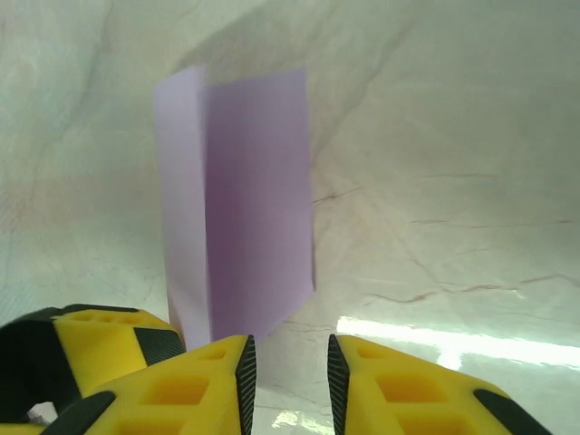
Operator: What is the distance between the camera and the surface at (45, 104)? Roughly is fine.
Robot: 30 centimeters
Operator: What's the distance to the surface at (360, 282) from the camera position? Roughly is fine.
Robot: 15 centimeters
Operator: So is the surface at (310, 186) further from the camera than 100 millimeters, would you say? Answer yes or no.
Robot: yes
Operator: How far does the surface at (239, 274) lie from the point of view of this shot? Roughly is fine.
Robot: 18 centimeters
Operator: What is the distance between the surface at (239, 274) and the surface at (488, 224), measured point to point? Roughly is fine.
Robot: 11 centimeters
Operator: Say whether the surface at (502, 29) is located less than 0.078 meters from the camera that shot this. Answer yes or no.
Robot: no
